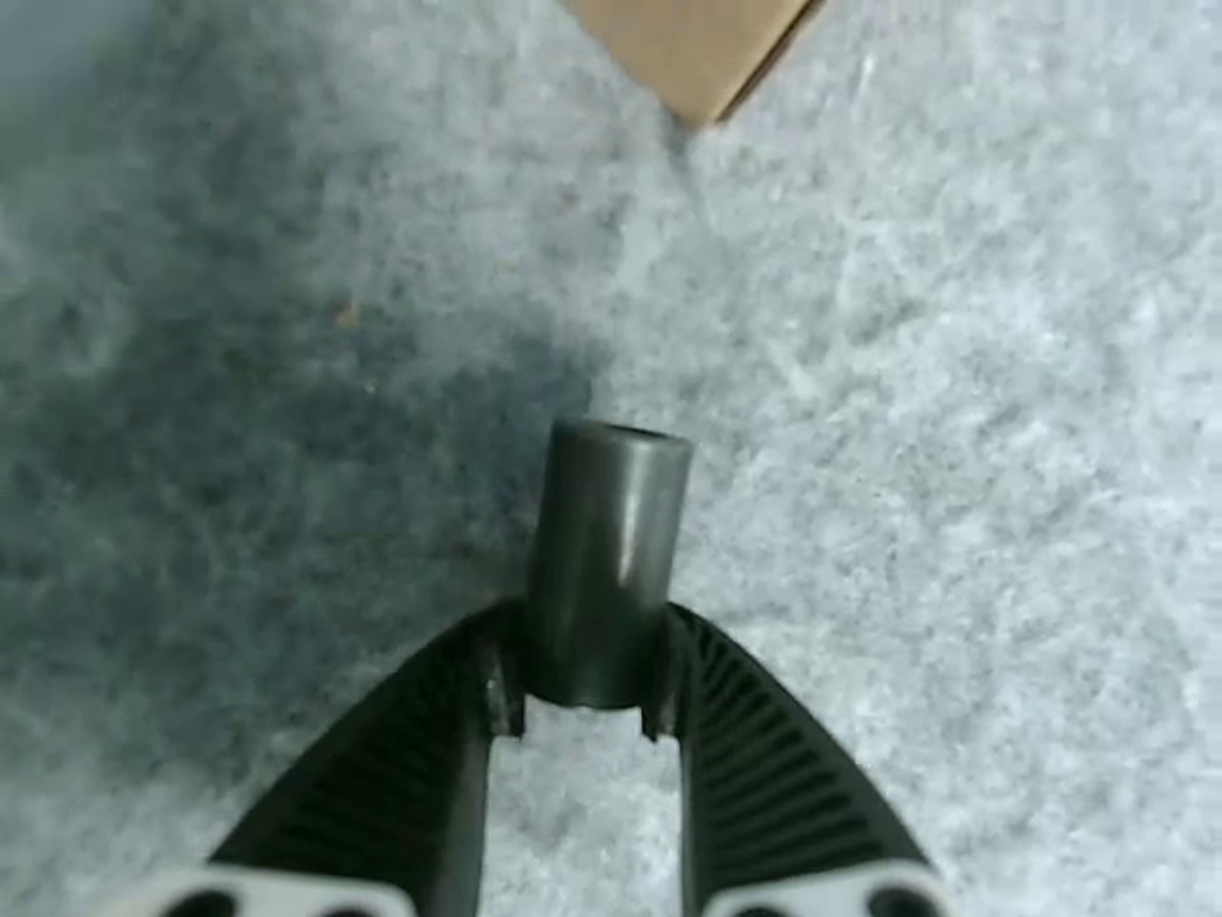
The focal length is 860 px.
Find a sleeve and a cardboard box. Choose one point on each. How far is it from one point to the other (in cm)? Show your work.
Sleeve: at (606, 547), depth: about 11.1 cm
Cardboard box: at (699, 50), depth: about 13.1 cm
Offset across the image: about 7.4 cm
Depth offset = 13.1 - 11.1 = 2.0 cm
Straight-line distance = sqrt(offset across the image^2 + depth offset^2) = sqrt(7.4^2 + 2.0^2) = 7.7 cm
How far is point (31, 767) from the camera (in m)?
0.110
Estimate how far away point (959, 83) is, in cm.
16.9
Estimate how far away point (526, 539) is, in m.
0.133
